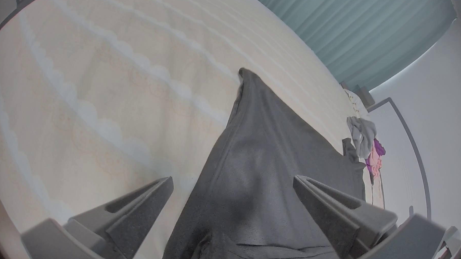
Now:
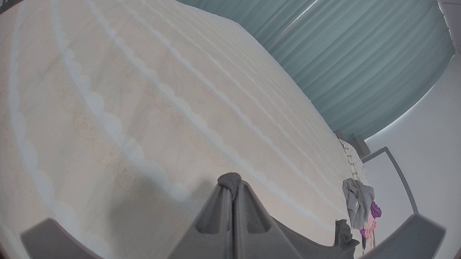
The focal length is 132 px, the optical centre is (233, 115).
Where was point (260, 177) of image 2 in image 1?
[280, 83]
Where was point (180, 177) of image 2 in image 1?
[237, 71]
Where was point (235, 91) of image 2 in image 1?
[252, 33]
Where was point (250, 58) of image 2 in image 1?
[256, 12]
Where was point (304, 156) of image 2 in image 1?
[309, 84]
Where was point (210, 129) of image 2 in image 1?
[245, 52]
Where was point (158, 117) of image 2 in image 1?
[215, 42]
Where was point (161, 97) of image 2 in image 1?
[212, 32]
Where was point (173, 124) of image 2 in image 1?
[224, 46]
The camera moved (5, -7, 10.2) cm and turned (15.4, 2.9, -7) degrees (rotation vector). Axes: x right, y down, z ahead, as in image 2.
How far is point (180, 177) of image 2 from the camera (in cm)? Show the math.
Same point in image 1: (237, 71)
Lens distortion: too large to triangulate
Depth ≈ 11.2 cm
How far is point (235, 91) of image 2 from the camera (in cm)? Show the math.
Same point in image 1: (252, 33)
Lens distortion: too large to triangulate
Depth ≈ 26.5 cm
